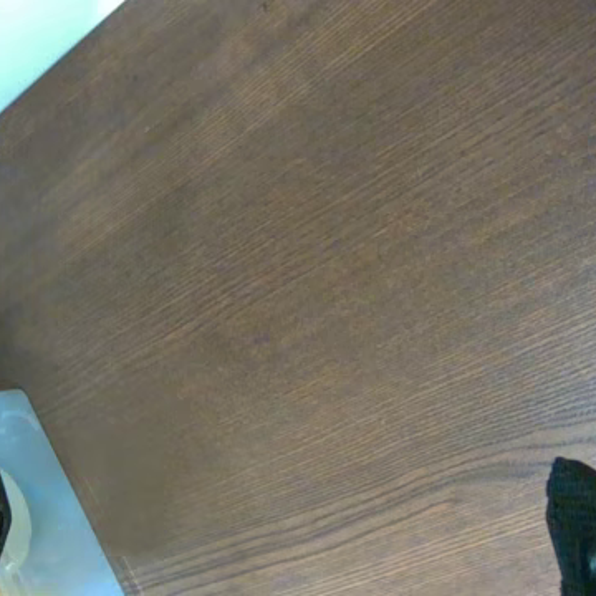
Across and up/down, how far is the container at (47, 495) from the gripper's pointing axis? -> left by 16.7 centimeters; down by 23.6 centimeters
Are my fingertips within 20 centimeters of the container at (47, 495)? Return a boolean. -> false
